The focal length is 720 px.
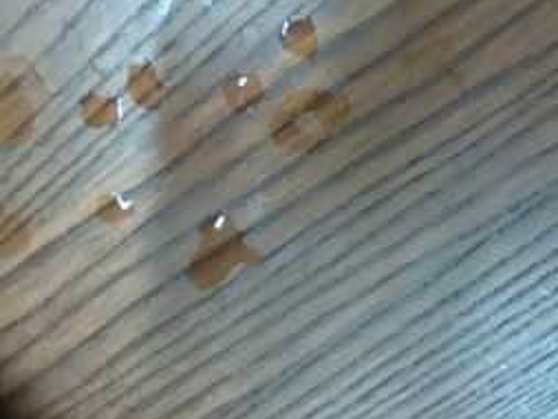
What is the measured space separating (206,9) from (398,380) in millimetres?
112

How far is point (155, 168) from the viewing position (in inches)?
7.27

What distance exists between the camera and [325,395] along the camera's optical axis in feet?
0.670

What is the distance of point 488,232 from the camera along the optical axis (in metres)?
0.184

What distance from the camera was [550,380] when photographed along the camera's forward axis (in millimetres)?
197

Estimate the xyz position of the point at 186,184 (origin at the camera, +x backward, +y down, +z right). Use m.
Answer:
(-0.186, -0.007, -0.024)

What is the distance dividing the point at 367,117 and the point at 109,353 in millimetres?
98

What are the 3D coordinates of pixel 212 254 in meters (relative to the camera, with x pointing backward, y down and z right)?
(-0.192, 0.012, -0.018)

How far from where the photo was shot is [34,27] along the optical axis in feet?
0.573

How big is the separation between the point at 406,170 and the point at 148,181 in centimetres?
6.6

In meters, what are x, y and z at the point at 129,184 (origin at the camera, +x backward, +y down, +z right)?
(-0.187, -0.007, -0.039)

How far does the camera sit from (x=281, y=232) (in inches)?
7.41

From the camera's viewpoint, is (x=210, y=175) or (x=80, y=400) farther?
(x=80, y=400)

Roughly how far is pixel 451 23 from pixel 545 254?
2.55 inches

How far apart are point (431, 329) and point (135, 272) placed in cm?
8.1

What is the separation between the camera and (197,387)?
20.6cm

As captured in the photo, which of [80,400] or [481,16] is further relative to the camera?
[80,400]

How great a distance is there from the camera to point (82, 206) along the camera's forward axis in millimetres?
190

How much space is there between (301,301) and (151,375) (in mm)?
49

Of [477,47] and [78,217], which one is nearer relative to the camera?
[477,47]

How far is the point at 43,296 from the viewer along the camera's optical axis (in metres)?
0.200
